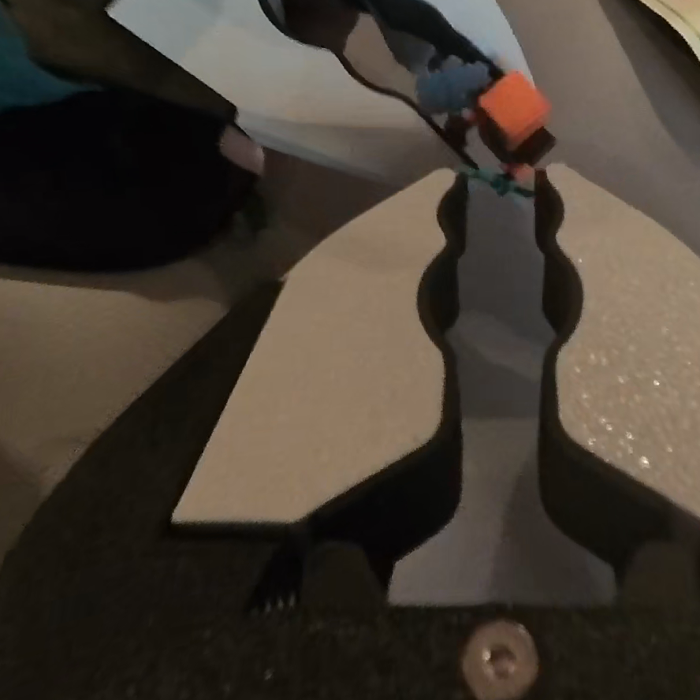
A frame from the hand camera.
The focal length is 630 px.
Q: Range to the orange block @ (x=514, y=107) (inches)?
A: Looks like 5.0in.
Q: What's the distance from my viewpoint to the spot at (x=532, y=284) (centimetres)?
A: That's 23.3cm.
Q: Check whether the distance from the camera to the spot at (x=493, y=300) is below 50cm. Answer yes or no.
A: yes
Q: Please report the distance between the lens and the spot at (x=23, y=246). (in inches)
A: Depth: 11.1in.
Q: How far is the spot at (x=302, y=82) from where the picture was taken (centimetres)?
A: Looks like 14.4cm.
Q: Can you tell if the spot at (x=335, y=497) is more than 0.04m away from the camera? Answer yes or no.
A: yes
